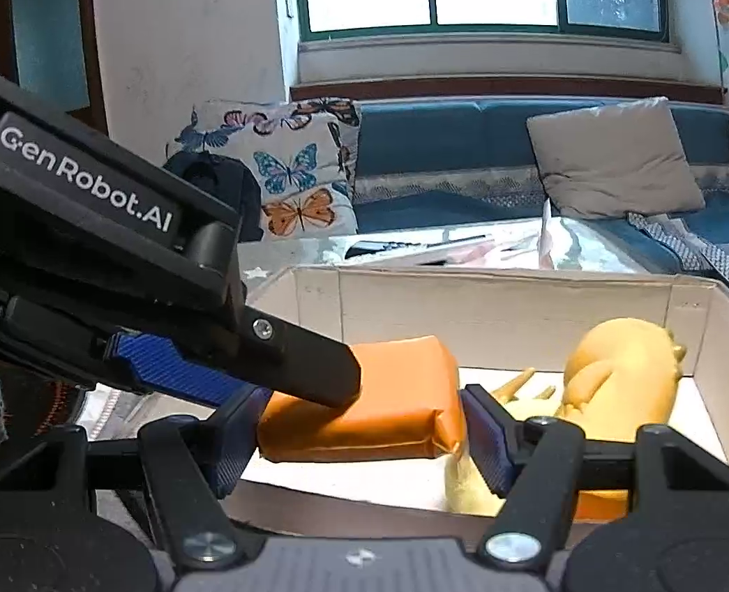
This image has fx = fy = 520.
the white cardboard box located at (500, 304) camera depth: 31.3 cm
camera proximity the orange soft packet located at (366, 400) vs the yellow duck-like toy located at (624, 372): The orange soft packet
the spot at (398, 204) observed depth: 182.2 cm
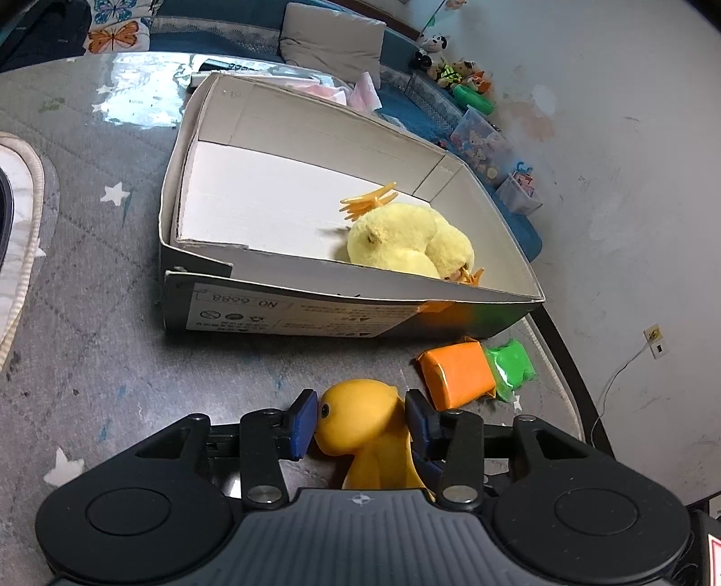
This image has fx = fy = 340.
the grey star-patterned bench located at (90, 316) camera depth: 13.8 cm
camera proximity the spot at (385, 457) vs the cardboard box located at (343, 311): The spot at (385, 457)
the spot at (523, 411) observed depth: 29.4 cm
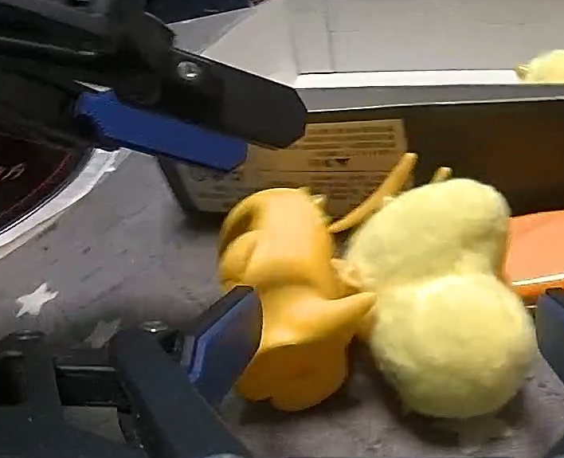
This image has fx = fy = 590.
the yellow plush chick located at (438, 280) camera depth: 17.7 cm
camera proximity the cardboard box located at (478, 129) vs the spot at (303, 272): The spot at (303, 272)
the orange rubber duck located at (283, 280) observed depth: 18.6 cm
